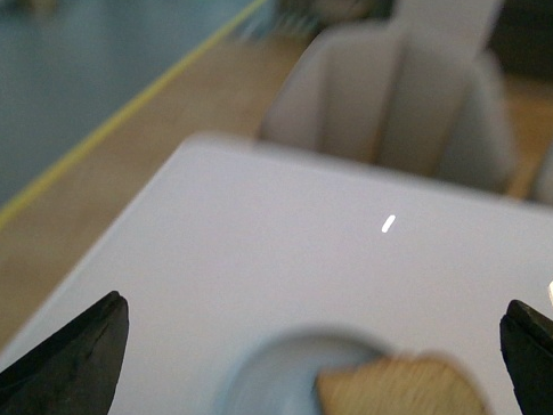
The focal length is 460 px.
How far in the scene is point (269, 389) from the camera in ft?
1.399

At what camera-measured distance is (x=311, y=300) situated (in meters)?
0.533

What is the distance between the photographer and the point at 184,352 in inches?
18.22

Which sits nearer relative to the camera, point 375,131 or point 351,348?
point 351,348

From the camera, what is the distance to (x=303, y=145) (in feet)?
2.964

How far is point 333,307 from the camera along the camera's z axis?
1.725 ft

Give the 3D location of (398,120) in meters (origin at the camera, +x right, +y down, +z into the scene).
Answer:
(0.236, -0.169, 0.887)

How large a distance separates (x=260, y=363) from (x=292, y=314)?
8.2 centimetres

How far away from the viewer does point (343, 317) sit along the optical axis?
51.3 cm

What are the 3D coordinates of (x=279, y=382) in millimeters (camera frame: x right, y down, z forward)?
(3, 168, 433)

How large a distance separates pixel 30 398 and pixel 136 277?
1.660 feet

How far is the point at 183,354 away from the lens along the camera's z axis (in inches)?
18.17

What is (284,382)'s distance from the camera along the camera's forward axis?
0.433 m

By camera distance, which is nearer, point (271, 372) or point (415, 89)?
point (271, 372)

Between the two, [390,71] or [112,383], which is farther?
[390,71]

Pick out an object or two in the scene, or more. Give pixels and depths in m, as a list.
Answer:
- plate (271,407): 0.413 m

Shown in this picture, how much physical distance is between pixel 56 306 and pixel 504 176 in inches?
27.96
